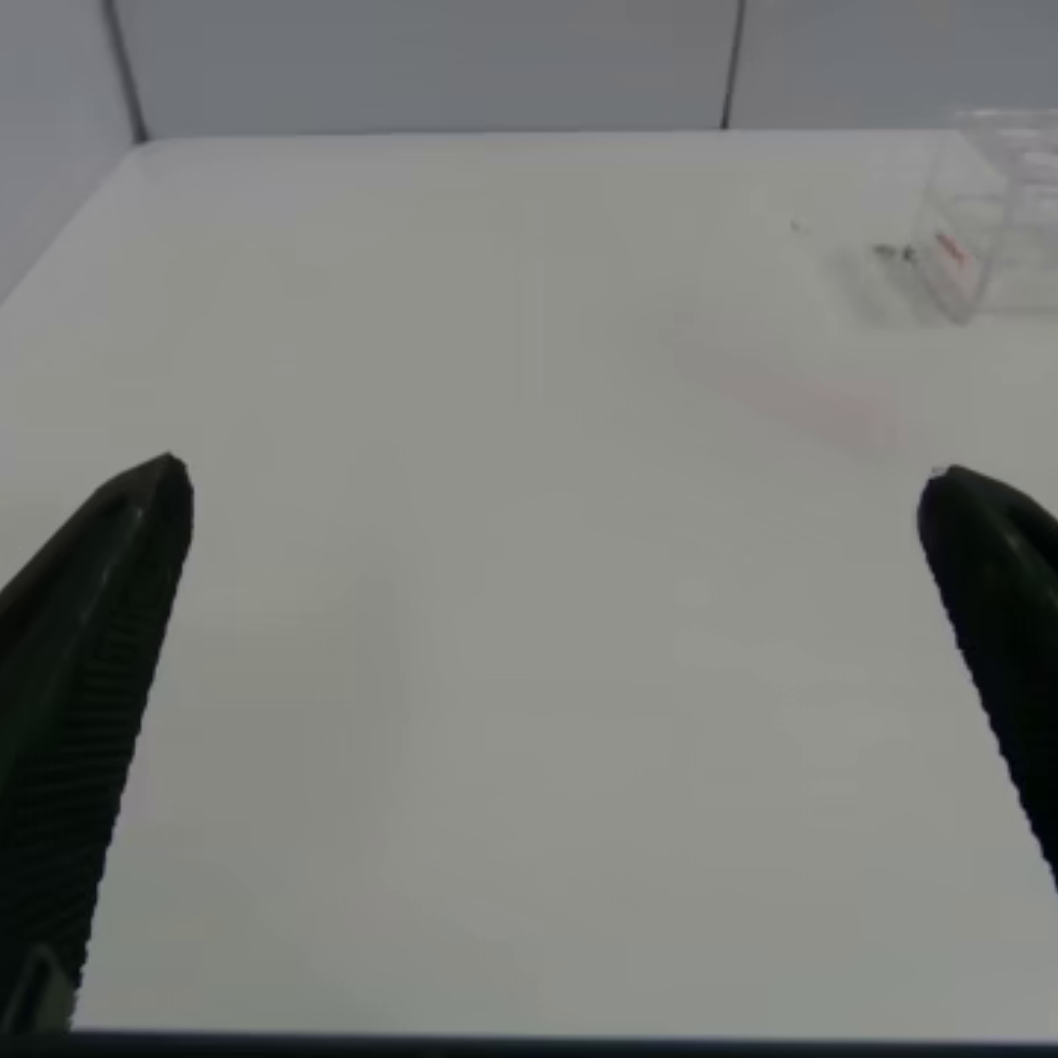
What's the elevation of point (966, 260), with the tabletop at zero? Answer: Its height is 2.0cm.
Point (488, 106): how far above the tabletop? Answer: Its height is 1.5cm.
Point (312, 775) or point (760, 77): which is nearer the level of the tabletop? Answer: It's point (312, 775).
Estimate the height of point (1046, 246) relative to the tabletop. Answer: Its height is 1.8cm.
